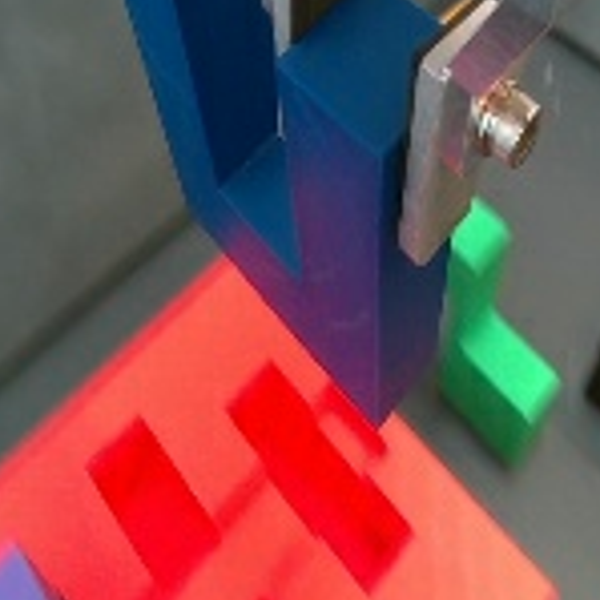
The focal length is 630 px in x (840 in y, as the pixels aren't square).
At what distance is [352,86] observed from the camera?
0.439 feet

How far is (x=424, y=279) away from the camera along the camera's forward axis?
6.88 inches

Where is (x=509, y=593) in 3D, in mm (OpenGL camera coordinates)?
(98, -103, -290)

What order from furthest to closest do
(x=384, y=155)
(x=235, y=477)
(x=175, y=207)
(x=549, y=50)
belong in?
(x=549, y=50)
(x=175, y=207)
(x=235, y=477)
(x=384, y=155)

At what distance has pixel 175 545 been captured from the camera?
35.0cm

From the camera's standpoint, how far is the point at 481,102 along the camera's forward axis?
10.9 centimetres

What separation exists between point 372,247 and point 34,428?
32.5 cm

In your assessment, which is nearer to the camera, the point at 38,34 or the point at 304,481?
the point at 304,481

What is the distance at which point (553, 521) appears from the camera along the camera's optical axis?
361 millimetres

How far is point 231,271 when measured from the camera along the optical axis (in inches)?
15.25

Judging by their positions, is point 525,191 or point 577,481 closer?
point 577,481

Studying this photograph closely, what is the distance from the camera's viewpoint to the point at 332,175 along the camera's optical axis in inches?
5.67

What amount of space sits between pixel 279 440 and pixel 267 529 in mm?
48

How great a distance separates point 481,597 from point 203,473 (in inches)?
5.65

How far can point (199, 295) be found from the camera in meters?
0.38

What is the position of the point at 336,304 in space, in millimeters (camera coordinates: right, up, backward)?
(11, -1, -182)

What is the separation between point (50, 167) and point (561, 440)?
14.13 inches

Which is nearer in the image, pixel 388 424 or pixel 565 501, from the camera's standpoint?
pixel 388 424

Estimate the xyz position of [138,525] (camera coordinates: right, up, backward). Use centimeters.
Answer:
(-9.0, -9.5, -35.8)

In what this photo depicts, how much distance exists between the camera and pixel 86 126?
0.44 meters

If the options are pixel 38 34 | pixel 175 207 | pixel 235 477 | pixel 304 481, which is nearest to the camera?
pixel 235 477

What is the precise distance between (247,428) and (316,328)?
0.16 metres

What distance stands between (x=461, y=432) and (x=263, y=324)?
134 mm
